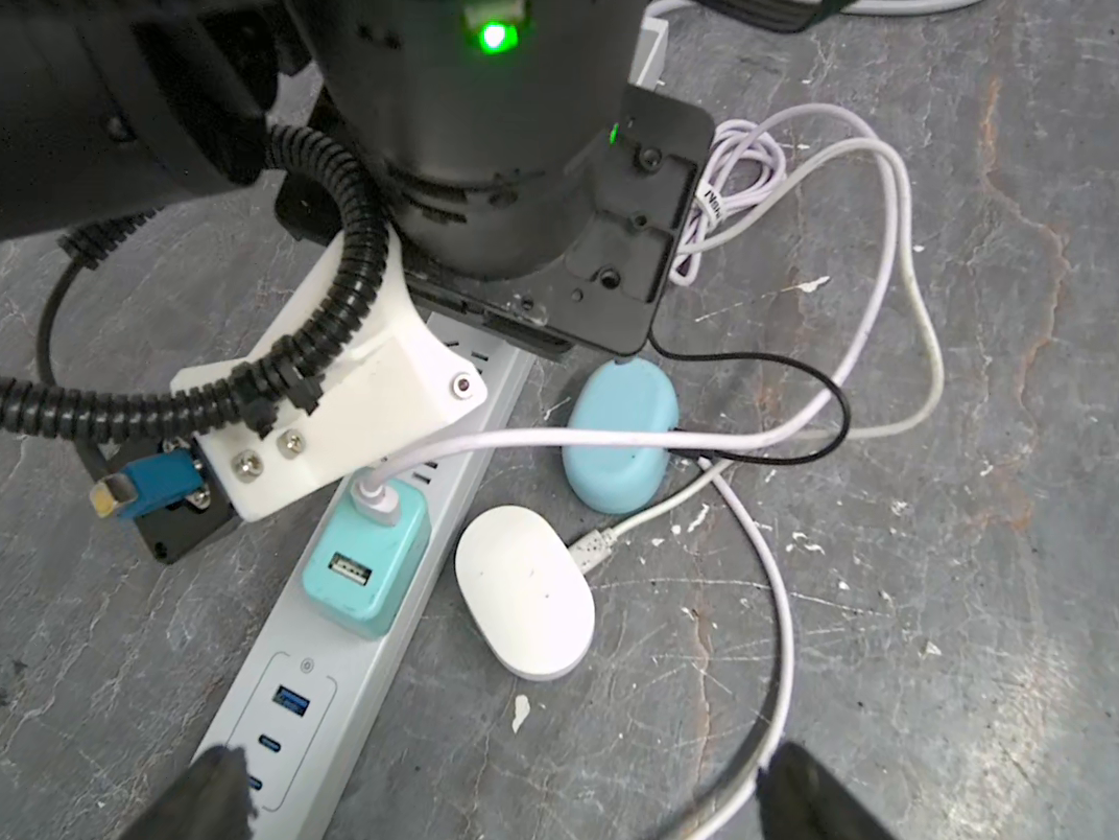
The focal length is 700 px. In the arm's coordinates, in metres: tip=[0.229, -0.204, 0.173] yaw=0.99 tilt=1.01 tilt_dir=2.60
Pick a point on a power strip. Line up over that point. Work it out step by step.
Power strip: at (371, 686)
Where the gripper would land: (529, 798)
Error right in the picture: about -0.054 m
Error up in the picture: about 0.031 m
Picture right, in the arm's axes = (cos(yaw), sin(yaw)) = (cos(0.99), sin(0.99)) = (0.549, 0.836)
Picture up, in the arm's axes = (-sin(yaw), cos(yaw)) = (-0.836, 0.549)
Move = error right * picture right + error up * picture up = -0.054 * (0.549, 0.836) + 0.031 * (-0.836, 0.549) = (-0.056, -0.028) m
Target = tip + move = (0.229, -0.204) + (-0.056, -0.028) = (0.173, -0.232) m
Length of the move = sqrt((-0.056)^2 + (-0.028)^2) = 0.063 m
Lined up before moving (within 0.02 m)? 0.063 >= 0.02, so no
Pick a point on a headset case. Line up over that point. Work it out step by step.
Headset case: at (521, 592)
Where the gripper would land: (529, 798)
Error right in the picture: about -0.001 m
Error up in the picture: about 0.058 m
Picture right, in the arm's axes = (cos(yaw), sin(yaw)) = (cos(0.99), sin(0.99)) = (0.549, 0.836)
Picture up, in the arm's axes = (-sin(yaw), cos(yaw)) = (-0.836, 0.549)
Move = error right * picture right + error up * picture up = -0.001 * (0.549, 0.836) + 0.058 * (-0.836, 0.549) = (-0.049, 0.031) m
Target = tip + move = (0.229, -0.204) + (-0.049, 0.031) = (0.180, -0.173) m
Length of the move = sqrt((-0.049)^2 + 0.031^2) = 0.058 m
Lined up before moving (within 0.02 m)? 0.058 >= 0.02, so no
